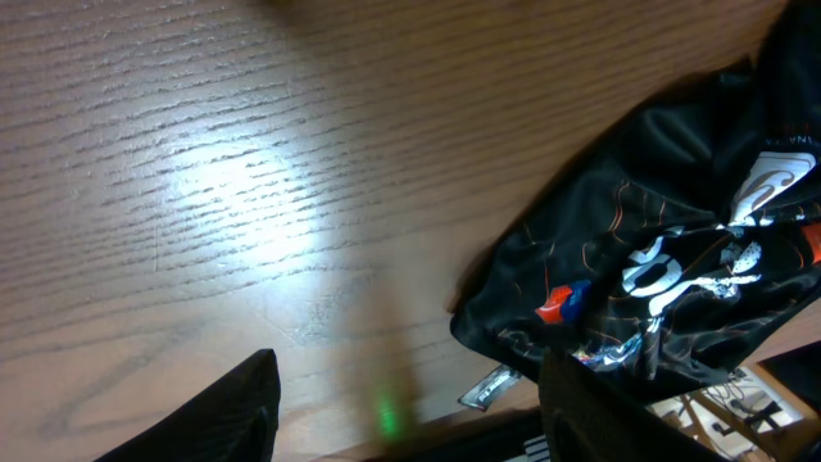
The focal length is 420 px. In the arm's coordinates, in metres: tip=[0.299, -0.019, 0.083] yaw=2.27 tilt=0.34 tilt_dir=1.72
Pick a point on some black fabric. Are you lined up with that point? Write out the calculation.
Black fabric: pixel (651, 194)
Spot straight below the gripper: (340, 184)
Gap right in the image: about 0.148 m
Gap up in the image: about -0.018 m
Image right, in the arm's axes = (cos(yaw), sin(yaw)) = (cos(2.27), sin(2.27)) = (-0.644, 0.765)
Image up, in the arm's axes = (-sin(yaw), cos(yaw)) = (-0.765, -0.644)
Move = gap right * image right + gap up * image up = 0.148 * (-0.644, 0.765) + (-0.018) * (-0.765, -0.644) = (-0.082, 0.125) m
New position = tip + move = (0.299, -0.019) + (-0.082, 0.125) = (0.217, 0.106) m
Length of the move = sqrt((-0.082)^2 + 0.125^2) = 0.149 m
Lined up (within 0.02 m)? 0.149 >= 0.02, so no
